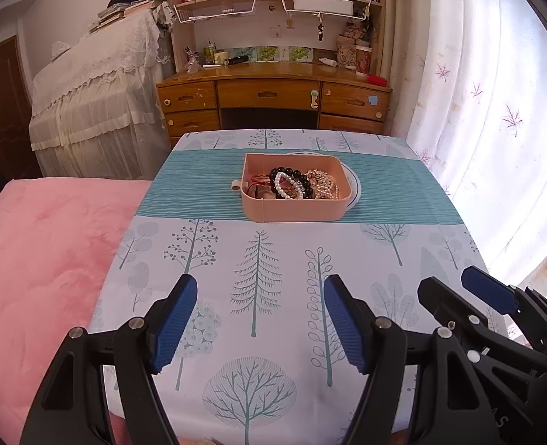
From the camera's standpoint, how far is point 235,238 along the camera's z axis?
340 mm

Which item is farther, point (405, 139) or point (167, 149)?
point (167, 149)

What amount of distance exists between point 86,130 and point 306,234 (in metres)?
1.523

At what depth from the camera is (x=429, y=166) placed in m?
0.626

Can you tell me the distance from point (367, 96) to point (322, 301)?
0.988 m

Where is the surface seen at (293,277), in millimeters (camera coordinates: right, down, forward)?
(26, 74, 296)

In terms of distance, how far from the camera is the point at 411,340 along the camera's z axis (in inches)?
2.67

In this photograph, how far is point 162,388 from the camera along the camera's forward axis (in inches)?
7.35

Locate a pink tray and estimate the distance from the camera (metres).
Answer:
[297, 208], 0.341 metres

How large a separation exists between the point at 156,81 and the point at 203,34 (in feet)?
1.670

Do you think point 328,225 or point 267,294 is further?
point 328,225

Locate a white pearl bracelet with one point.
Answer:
(286, 186)

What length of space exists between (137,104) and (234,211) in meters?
1.074

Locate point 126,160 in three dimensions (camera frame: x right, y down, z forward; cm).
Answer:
(-92.4, -38.9, 117.1)

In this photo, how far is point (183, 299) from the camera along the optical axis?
97 millimetres

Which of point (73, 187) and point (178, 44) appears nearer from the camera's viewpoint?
point (73, 187)

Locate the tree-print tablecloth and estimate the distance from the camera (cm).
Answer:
(267, 278), 29.6 cm

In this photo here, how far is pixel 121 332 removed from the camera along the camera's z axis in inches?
2.56

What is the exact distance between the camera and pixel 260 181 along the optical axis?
38.8cm

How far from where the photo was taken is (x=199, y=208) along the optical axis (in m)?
0.385

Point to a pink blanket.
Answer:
[46, 260]
